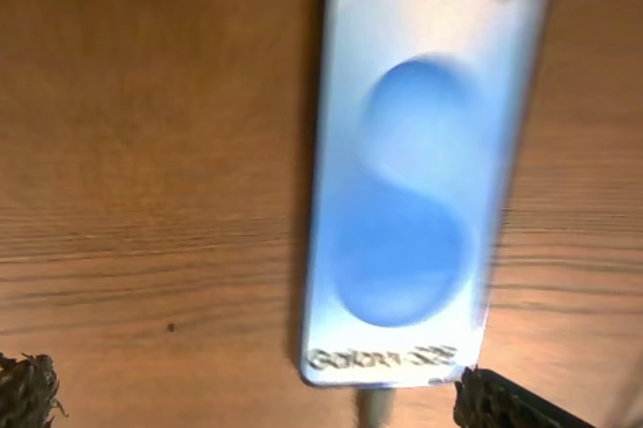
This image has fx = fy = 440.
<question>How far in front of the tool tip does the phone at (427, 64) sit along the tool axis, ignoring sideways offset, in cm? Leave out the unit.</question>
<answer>7.7</answer>
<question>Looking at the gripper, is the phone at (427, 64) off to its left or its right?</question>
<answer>right</answer>
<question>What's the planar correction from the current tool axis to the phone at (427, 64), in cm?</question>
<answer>5.2 right and 6.0 up</answer>
